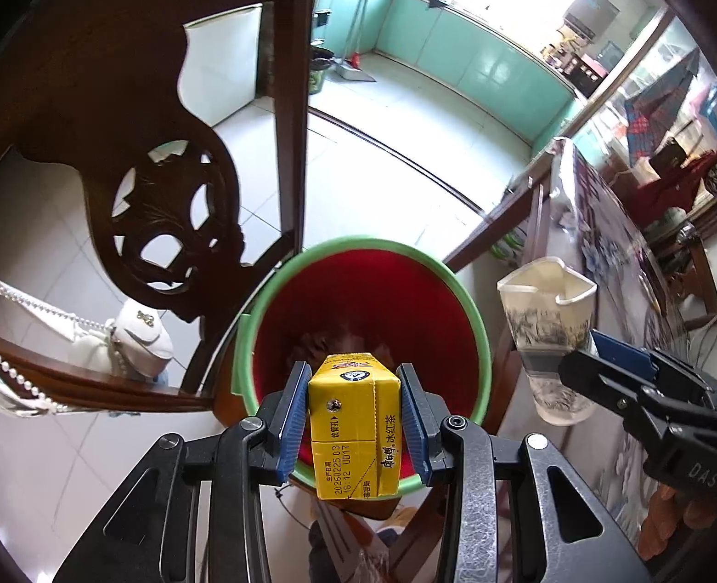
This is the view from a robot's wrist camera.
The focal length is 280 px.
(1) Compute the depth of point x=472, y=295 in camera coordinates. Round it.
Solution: I'd say 112 centimeters.
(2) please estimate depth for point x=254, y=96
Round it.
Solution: It's 124 centimeters away.
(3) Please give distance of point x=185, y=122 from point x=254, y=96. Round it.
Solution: Looks like 153 centimeters.
